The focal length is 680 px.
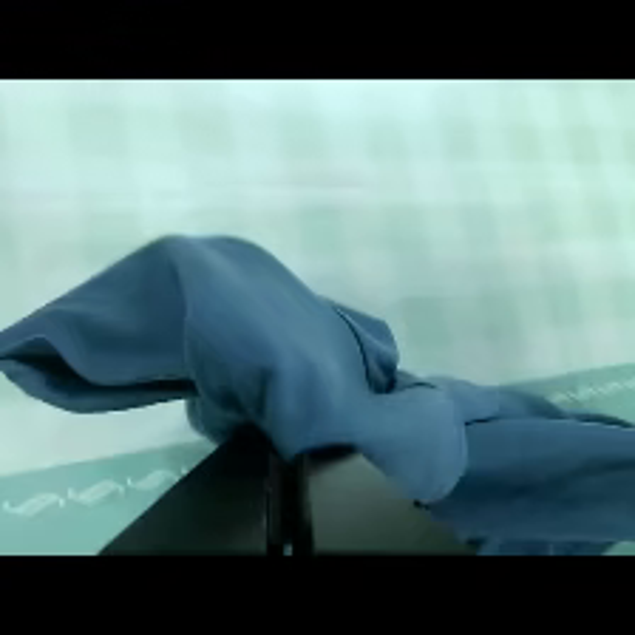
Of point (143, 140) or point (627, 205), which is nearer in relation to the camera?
point (143, 140)

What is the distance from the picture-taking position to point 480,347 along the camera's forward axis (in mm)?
561

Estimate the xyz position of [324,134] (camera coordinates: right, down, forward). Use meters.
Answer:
(0.023, -0.157, 0.552)

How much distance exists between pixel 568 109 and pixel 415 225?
24.7 centimetres

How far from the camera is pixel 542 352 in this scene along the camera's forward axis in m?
0.59

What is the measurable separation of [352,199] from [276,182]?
6.6 cm

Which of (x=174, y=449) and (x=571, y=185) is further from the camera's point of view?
(x=571, y=185)

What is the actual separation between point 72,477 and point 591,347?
0.46m

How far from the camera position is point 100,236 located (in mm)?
451

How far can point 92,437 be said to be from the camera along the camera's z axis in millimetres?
413

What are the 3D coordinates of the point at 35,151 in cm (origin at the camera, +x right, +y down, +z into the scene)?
(-17.2, -11.7, 44.9)

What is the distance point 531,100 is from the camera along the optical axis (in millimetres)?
666

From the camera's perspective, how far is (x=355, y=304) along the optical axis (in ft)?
1.71

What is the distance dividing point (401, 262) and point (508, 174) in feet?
0.53

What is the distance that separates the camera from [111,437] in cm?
41.8

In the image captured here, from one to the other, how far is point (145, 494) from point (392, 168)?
1.086 ft

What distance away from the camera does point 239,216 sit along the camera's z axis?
499 mm

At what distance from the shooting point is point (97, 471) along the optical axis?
16.11 inches

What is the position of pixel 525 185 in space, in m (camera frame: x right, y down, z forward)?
(0.214, -0.133, 0.633)

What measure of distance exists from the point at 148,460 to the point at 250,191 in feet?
0.69

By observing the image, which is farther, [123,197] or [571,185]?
[571,185]
